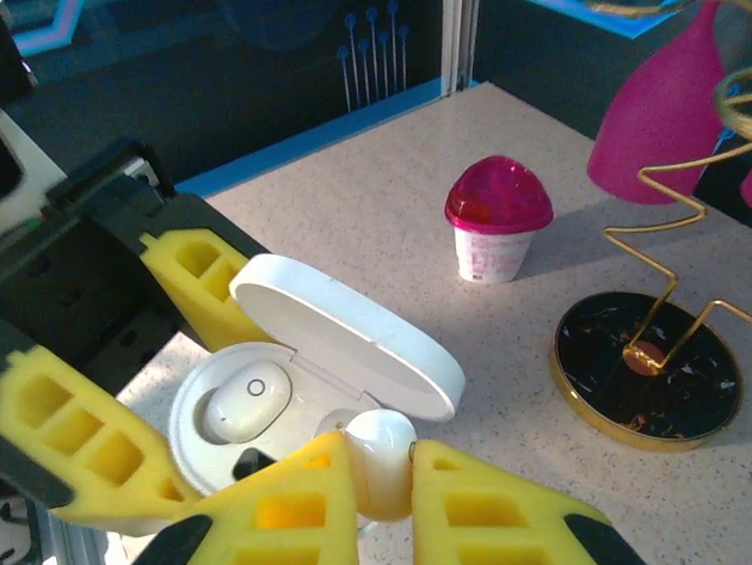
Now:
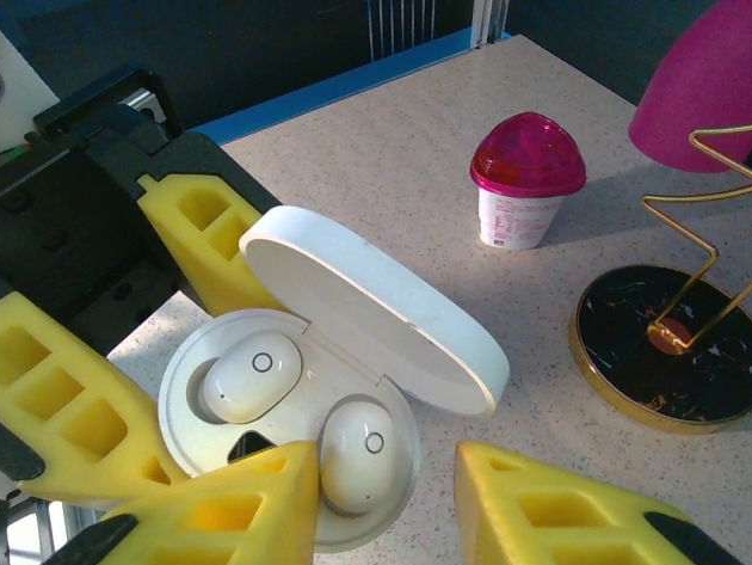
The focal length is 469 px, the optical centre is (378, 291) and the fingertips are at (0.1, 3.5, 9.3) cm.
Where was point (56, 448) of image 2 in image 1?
[83, 478]
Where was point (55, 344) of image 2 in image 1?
[76, 388]
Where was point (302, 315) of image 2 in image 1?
[288, 345]
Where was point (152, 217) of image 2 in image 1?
[153, 270]
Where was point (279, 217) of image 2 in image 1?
[261, 264]
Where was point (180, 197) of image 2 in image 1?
[177, 250]
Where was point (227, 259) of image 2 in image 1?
[221, 301]
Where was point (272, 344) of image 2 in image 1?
[264, 371]
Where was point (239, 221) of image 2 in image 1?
[230, 267]
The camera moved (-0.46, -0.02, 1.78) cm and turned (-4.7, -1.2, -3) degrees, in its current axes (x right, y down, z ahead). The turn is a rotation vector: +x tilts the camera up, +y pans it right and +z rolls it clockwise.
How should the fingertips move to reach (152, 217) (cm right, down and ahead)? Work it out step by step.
Match in image 1: (153, 270)
Lens distortion: small
Corrected for the turn = (153, 270) rotated by (4.7, 1.2, 3) degrees = (166, 220)
Disparity in x = 166 - 152 = 14 px
Pixels from centre = 166 - 378 = -212 px
Depth = (focal length * move right - pixels from centre * move ahead) / disparity = (469 * (-0.46) - (-212) * 1.78) / 14 = (-215.74 - (-377.36)) / 14 = 161.62 / 14 = 11.5 cm
Right of the camera = (x - centre x) * depth / focal length = (152 - 378) * 11.5 / 469 = -5.5 cm
Down from the camera = (y - centre y) * depth / focal length = (217 - 291) * 11.5 / 469 = -1.8 cm
Offset = (right, down, depth) - fingertips = (-5.5, -1.8, 11.5) - (0.1, 3.5, 9.3) = (-5.6, -5.3, 2.2) cm
Would the fingertips close on that exact spot? no
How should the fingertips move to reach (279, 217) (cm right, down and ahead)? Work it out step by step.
Match in image 1: (261, 264)
Lens distortion: too large to triangulate
Depth ~ 8.6 cm
Right of the camera = (x - centre x) * depth / focal length = (279 - 378) * 8.6 / 469 = -1.8 cm
Down from the camera = (y - centre y) * depth / focal length = (217 - 291) * 8.6 / 469 = -1.4 cm
Offset = (right, down, depth) - fingertips = (-1.8, -1.4, 8.6) - (0.1, 3.5, 9.3) = (-1.9, -4.9, -0.7) cm
Would the fingertips close on that exact spot? no
